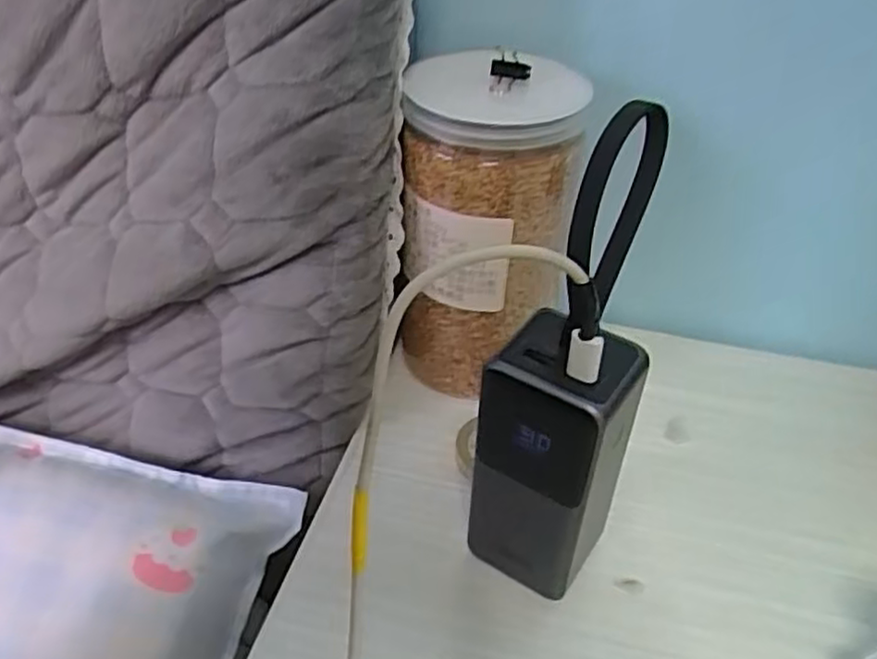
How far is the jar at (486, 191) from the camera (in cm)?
43.1
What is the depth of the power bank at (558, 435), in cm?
33.1
